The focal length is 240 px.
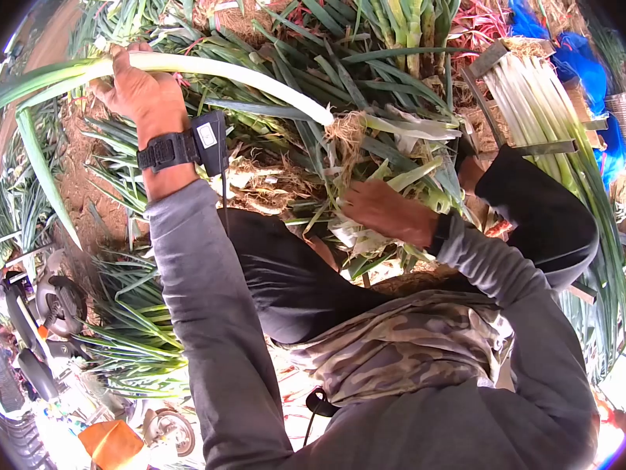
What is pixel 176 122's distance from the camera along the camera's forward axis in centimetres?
20.6

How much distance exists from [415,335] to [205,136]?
0.372m

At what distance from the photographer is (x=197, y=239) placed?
0.237 metres

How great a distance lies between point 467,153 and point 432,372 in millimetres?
596

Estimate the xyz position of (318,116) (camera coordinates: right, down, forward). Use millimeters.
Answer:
(9, -188, 350)

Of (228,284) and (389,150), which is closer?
(228,284)

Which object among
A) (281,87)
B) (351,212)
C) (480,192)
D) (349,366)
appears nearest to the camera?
(281,87)

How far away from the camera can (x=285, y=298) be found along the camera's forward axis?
33.8 centimetres

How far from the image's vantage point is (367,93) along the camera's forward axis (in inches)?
22.08

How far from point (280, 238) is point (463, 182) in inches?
21.58

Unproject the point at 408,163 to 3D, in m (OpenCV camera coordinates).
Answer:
(0.229, -0.174, 0.529)

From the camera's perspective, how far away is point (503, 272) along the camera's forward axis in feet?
0.858

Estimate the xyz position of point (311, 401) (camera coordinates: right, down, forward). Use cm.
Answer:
(-0.4, 30.4, 36.3)

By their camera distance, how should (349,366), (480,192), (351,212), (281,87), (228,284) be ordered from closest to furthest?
1. (228,284)
2. (281,87)
3. (349,366)
4. (351,212)
5. (480,192)

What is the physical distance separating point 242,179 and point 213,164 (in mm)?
402

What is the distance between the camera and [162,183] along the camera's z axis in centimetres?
20.9

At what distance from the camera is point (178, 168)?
21.8 cm

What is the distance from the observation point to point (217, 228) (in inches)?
10.42

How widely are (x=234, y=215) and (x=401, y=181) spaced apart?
1.201 ft

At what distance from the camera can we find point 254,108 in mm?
554

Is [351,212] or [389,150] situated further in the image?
[389,150]

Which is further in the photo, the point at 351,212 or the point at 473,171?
the point at 473,171

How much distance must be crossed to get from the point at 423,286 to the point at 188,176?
458 millimetres
